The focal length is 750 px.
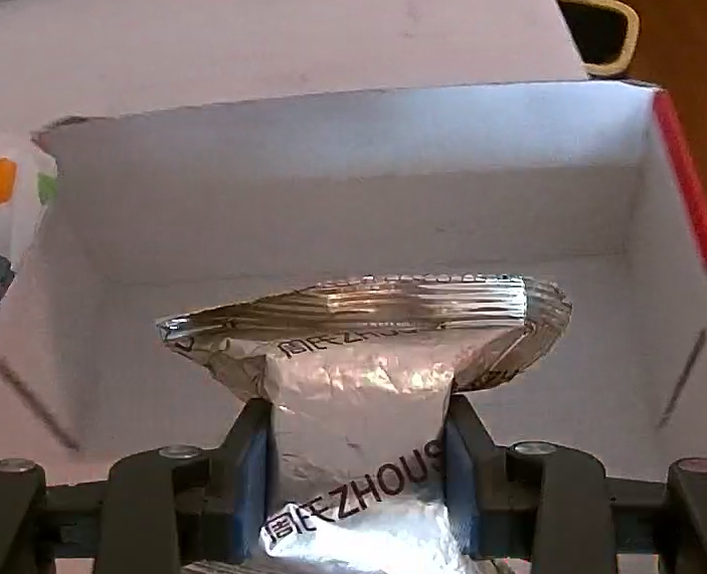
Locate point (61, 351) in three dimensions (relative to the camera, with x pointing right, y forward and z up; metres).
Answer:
(-0.135, 0.331, -0.031)

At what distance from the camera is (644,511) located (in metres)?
0.087

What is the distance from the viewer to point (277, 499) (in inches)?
4.99

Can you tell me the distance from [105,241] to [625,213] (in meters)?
0.256

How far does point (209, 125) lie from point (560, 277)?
0.182 metres

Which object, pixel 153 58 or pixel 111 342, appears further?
pixel 153 58

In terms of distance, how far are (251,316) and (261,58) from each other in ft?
1.287

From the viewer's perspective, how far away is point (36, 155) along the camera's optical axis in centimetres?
18.4

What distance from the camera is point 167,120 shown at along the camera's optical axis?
1.018 ft

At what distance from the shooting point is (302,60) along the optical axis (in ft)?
1.639

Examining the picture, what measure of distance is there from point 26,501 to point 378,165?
26.4 centimetres

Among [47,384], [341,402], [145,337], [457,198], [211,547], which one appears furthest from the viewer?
[145,337]

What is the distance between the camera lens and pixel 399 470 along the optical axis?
0.427ft

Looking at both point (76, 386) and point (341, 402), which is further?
point (76, 386)

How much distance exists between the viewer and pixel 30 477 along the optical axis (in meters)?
0.087

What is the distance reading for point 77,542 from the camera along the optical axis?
85 mm

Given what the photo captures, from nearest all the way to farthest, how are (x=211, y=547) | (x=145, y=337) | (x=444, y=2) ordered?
1. (x=211, y=547)
2. (x=145, y=337)
3. (x=444, y=2)

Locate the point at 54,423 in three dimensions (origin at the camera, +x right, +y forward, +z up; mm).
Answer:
(-133, 315, -63)

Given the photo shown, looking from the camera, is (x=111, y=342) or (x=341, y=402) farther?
(x=111, y=342)

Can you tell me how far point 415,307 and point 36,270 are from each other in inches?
8.68

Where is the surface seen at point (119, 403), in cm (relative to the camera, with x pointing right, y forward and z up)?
(-11.3, 34.9, -5.7)

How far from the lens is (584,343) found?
33.9cm

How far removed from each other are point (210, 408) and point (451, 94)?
0.176m
